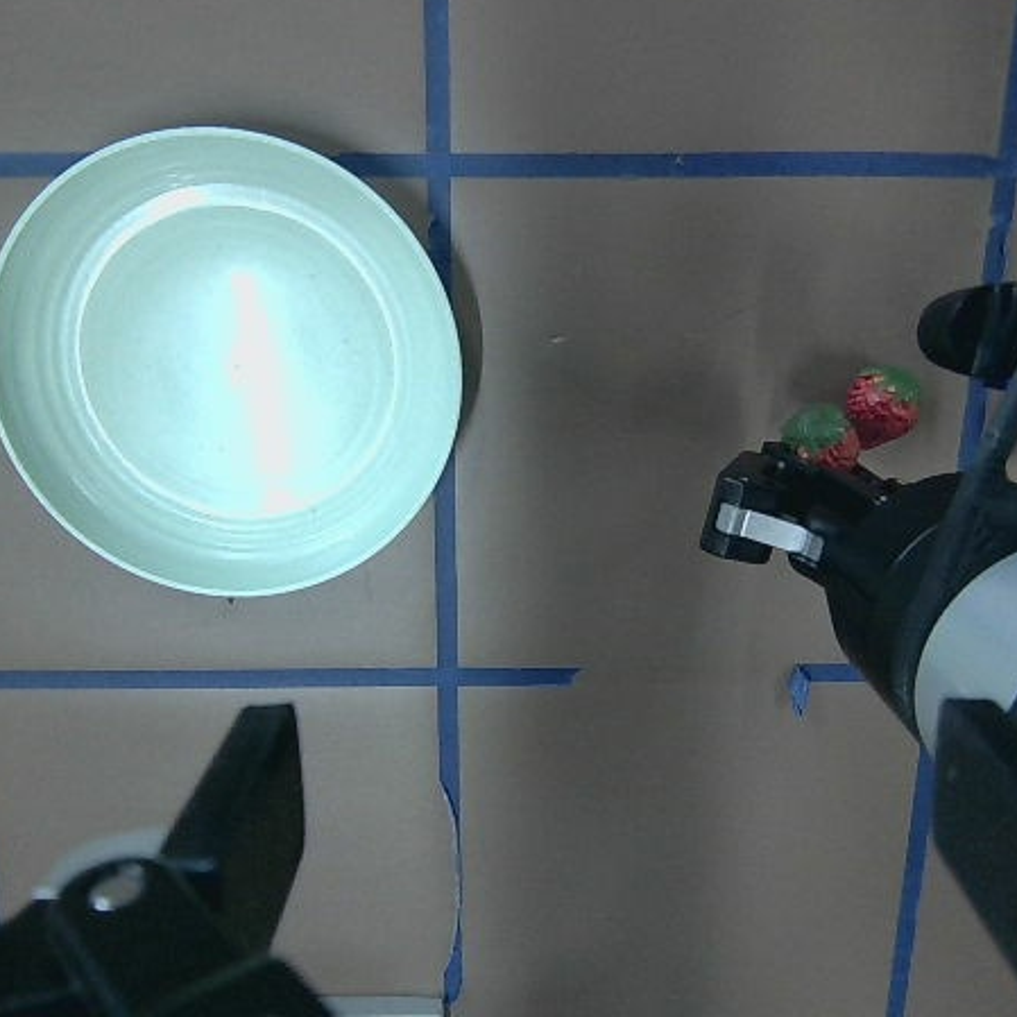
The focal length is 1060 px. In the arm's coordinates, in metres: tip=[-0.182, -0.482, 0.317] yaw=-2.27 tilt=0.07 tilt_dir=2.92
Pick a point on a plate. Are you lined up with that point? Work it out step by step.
Plate: at (220, 354)
Where the gripper would land: (556, 362)
Error right in the image ≈ -0.144 m
Error up in the image ≈ 0.007 m
Image right, in the arm's axes = (cos(yaw), sin(yaw)) = (cos(-2.27), sin(-2.27)) = (-0.644, -0.765)
Image up, in the arm's axes = (-sin(yaw), cos(yaw)) = (0.765, -0.644)
Move = error right × image right + error up × image up = -0.144 × (-0.644, -0.765) + 0.007 × (0.765, -0.644) = (0.098, 0.106) m
New position = tip + move = (-0.182, -0.482) + (0.098, 0.106) = (-0.084, -0.376) m
Distance to move = √(0.098² + 0.106²) = 0.144 m
Lined up (within 0.02 m)? 0.144 ≥ 0.02, so no
